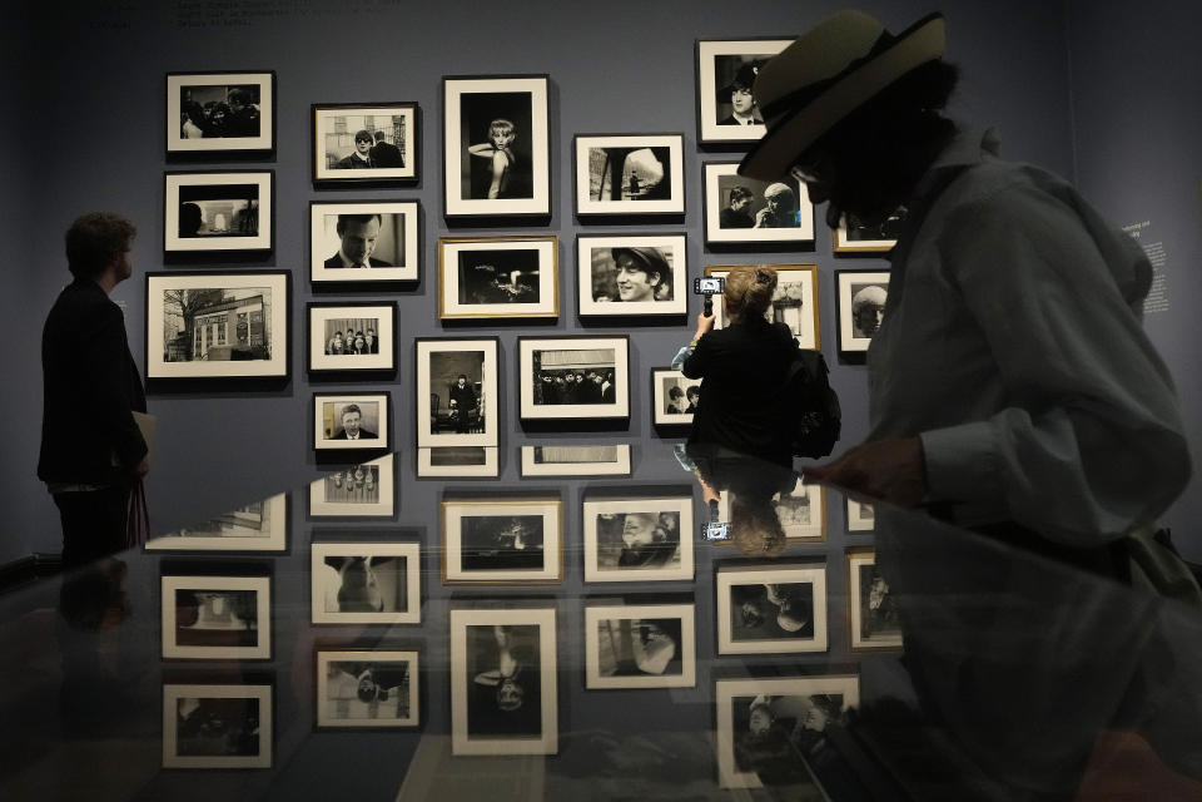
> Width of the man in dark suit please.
Approx. 0.39 m
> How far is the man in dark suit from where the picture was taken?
Approx. 4.95 m
